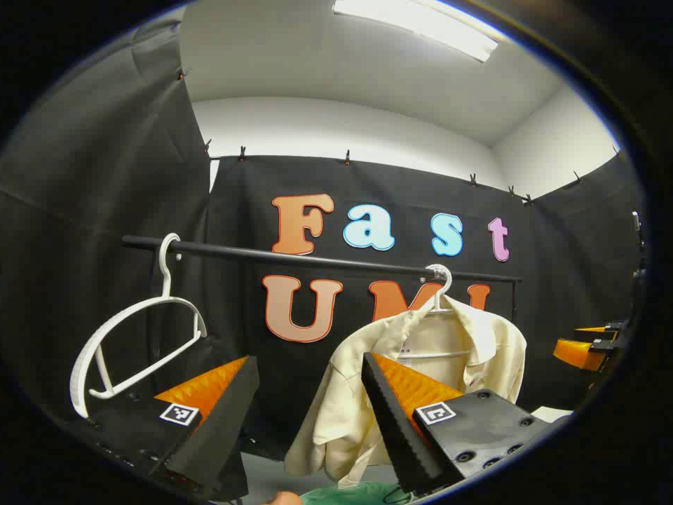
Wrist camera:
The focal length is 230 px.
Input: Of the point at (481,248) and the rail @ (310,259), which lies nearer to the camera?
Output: rail @ (310,259)
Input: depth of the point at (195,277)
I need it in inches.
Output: 30.7
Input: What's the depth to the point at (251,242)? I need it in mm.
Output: 939
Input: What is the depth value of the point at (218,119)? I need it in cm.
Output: 162.5
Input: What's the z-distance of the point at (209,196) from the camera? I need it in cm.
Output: 97.6
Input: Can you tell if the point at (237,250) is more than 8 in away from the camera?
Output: Yes
